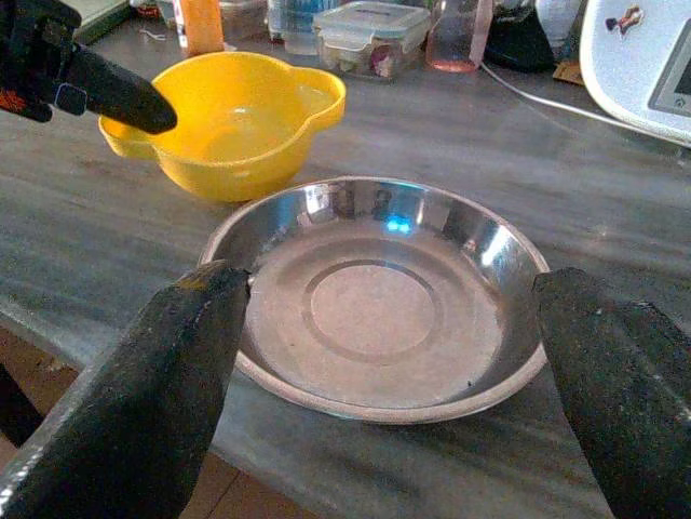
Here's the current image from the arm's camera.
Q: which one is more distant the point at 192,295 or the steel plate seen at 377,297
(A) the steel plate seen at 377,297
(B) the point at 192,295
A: A
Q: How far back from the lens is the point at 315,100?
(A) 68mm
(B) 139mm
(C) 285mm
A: C
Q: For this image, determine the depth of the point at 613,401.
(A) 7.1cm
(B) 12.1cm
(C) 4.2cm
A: A
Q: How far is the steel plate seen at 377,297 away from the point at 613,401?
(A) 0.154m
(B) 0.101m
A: A
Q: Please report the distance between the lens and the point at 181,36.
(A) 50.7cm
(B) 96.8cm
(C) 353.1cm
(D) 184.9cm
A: A
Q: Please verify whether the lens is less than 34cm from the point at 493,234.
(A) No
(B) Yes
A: B
